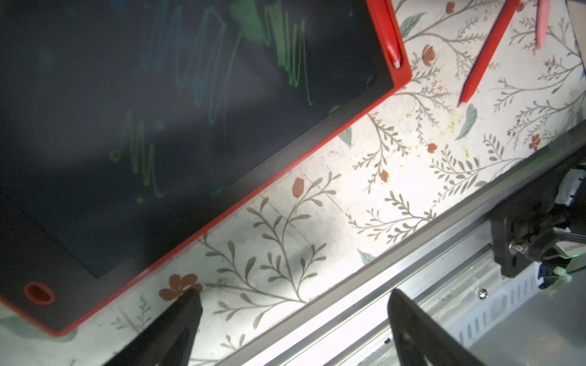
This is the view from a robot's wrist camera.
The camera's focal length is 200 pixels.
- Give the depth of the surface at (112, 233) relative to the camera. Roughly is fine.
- 9 cm
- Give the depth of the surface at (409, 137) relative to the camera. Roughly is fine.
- 14 cm
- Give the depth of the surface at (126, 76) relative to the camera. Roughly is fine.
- 8 cm
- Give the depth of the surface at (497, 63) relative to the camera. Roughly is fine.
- 15 cm
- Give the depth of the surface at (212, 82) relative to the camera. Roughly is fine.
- 9 cm
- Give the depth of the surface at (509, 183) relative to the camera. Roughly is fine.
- 18 cm
